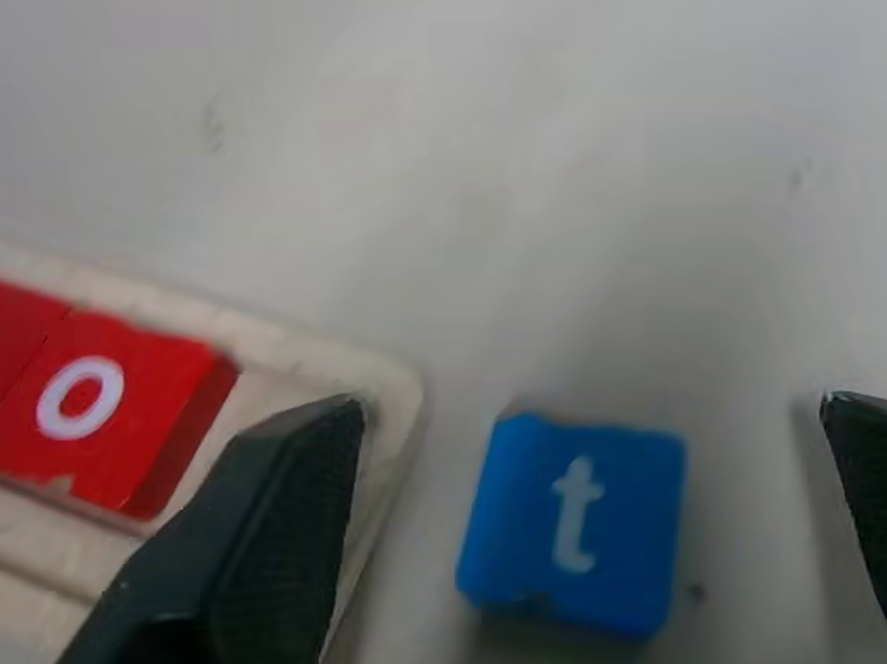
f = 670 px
- gripper opening for the blue block at (572, 537): 3 centimetres
- est. distance the red block at (112, 410) to the blue block at (572, 537): 8 centimetres
